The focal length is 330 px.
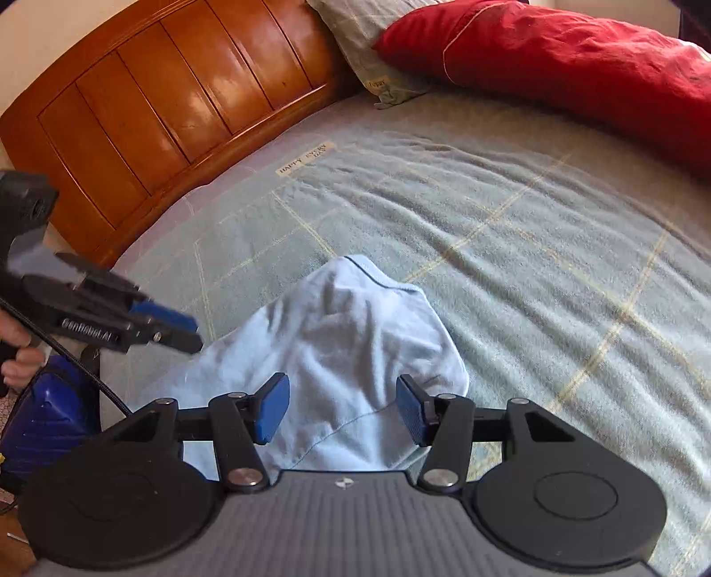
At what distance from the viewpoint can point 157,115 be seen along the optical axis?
0.58 metres

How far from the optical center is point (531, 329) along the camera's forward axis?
21.7cm

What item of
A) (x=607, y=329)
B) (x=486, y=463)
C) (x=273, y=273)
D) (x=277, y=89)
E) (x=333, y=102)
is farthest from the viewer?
(x=333, y=102)

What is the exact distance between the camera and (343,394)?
0.21 m

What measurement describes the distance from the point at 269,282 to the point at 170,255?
28.3 cm

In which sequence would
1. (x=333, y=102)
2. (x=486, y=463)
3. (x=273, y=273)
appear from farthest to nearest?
(x=333, y=102) > (x=273, y=273) > (x=486, y=463)

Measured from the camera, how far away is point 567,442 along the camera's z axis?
6.2cm

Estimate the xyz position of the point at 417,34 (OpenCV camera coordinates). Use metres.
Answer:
(0.144, -0.588, 0.523)

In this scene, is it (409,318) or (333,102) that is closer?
(409,318)

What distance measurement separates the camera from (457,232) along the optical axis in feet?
0.99

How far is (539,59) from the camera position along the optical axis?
1.107 ft

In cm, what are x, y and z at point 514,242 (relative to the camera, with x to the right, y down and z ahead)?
(15.0, -5.9, 27.2)

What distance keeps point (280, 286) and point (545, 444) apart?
11.91 inches

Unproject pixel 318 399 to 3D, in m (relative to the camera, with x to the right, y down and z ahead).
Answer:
(-0.022, 0.064, 0.221)

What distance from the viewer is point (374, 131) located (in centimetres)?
55.0

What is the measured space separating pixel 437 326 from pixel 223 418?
17.2 cm

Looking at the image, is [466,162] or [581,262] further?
[466,162]

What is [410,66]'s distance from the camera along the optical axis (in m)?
0.58

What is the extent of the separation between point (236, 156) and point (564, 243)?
0.75 m

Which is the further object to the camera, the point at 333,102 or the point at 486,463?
the point at 333,102

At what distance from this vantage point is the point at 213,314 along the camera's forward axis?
35.0 cm

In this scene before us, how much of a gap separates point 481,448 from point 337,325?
0.451 ft

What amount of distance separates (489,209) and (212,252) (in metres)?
0.37
